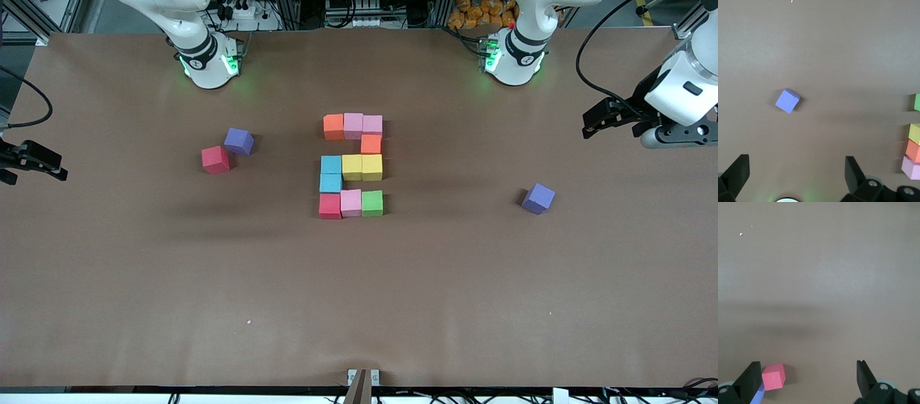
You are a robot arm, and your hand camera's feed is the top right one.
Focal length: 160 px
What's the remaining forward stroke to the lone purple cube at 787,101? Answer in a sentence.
Along where the gripper points, the separation between its tips and the lone purple cube at 787,101 is 38.1cm.
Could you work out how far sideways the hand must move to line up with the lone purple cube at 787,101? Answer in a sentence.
For the fingers to line up with the lone purple cube at 787,101, the hand should shift 5.7cm left.
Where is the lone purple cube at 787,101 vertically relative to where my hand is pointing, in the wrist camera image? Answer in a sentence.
In the gripper's frame, the lone purple cube at 787,101 sits relative to its pointing line, up or down, at 3.3cm up.
